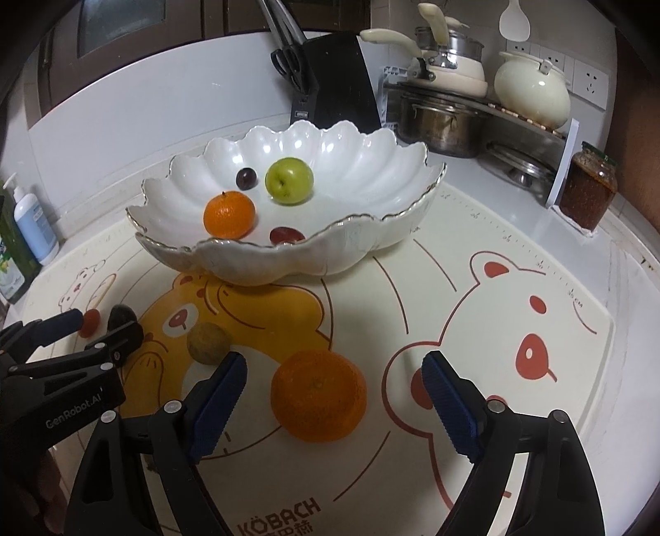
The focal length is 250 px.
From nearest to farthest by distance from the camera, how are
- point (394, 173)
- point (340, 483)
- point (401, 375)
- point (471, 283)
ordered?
point (340, 483) → point (401, 375) → point (471, 283) → point (394, 173)

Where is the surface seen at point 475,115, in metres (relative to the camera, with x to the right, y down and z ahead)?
(0.270, -0.320, 0.349)

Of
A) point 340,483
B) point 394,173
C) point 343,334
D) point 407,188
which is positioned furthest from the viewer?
point 394,173

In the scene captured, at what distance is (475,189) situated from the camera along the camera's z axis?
32.2cm

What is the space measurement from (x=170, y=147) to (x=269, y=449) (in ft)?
1.557

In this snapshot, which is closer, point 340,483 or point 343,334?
point 340,483

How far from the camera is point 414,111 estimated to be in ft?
1.289

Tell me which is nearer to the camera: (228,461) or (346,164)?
(228,461)

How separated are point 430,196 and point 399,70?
0.505 m

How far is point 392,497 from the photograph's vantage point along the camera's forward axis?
90mm

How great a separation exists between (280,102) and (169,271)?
0.398 metres

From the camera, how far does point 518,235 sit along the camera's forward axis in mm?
242

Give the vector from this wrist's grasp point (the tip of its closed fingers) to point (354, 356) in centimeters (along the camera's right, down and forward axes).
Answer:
(1.2, 0.7, 2.0)

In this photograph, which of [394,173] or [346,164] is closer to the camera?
[394,173]

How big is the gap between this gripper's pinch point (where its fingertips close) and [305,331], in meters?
0.038

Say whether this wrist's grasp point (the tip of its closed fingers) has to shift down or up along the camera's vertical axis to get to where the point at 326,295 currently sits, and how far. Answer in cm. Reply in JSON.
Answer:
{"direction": "up", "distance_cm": 2.8}

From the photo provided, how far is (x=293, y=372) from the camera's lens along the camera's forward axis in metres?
0.108

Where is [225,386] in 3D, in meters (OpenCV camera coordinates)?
(-0.043, 0.041, 0.089)

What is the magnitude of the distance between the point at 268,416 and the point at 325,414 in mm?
44

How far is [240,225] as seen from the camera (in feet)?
0.656

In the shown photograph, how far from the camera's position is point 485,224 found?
25.1 cm

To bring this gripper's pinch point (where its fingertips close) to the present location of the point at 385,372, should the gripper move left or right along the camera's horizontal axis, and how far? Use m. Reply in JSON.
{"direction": "right", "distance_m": 0.029}

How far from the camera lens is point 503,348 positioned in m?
0.146

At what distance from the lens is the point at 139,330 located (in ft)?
0.473

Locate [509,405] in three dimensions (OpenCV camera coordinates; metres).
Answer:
(0.110, 0.076, 0.117)

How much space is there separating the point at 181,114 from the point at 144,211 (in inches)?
11.38

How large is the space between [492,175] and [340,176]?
0.311m
